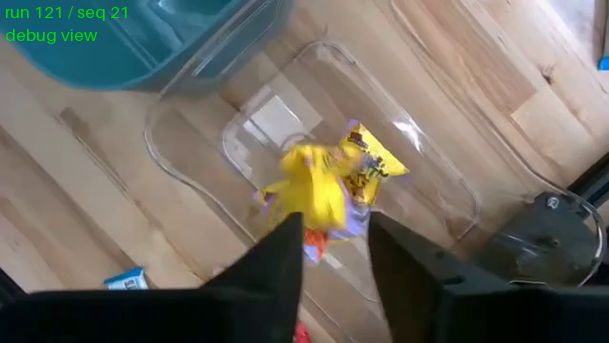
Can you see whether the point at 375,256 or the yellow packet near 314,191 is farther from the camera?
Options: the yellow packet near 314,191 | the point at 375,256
the yellow packet near 314,191
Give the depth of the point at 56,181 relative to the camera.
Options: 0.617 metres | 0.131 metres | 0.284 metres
0.284 metres
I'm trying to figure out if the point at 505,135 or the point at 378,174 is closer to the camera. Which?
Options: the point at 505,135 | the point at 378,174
the point at 378,174
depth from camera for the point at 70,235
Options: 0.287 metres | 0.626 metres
0.287 metres
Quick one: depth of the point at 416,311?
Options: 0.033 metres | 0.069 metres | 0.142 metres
0.069 metres
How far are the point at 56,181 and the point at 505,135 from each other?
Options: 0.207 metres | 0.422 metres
0.422 metres
